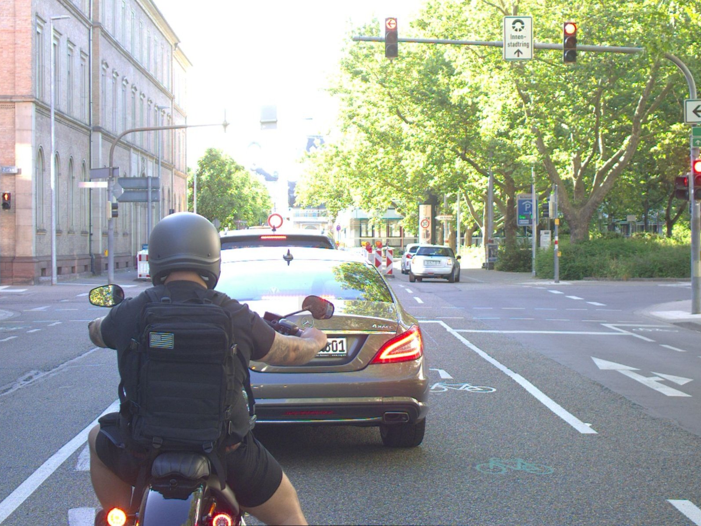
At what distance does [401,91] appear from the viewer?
249 feet

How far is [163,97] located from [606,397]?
65717mm

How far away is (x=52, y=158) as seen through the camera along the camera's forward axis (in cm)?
5034

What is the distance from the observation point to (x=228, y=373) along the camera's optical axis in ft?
16.1

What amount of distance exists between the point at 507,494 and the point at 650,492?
2.85 feet

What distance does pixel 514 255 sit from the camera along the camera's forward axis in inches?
2813

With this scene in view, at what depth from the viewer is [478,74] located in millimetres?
57629

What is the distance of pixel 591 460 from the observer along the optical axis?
1038 centimetres

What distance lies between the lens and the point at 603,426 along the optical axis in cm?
1231

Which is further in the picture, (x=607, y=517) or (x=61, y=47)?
(x=61, y=47)

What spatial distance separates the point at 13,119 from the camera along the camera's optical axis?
48178mm

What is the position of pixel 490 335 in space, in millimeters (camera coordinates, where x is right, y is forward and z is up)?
(2219, 23920, -1137)

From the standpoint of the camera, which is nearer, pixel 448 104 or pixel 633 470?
pixel 633 470

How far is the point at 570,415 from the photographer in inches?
513

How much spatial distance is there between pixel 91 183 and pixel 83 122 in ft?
9.75

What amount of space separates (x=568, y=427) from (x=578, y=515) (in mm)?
3912

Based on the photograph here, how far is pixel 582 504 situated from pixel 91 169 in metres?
50.1

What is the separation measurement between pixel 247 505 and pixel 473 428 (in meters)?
6.95

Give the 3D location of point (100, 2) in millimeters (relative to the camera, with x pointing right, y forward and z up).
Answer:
(-9935, 59644, 10302)

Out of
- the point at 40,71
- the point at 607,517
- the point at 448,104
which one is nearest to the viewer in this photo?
the point at 607,517

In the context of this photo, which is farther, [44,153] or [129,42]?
[129,42]

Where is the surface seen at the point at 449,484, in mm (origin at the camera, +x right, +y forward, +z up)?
(616, 9330, -1366)

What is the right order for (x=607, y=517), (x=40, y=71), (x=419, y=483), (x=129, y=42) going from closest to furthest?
(x=607, y=517) → (x=419, y=483) → (x=40, y=71) → (x=129, y=42)
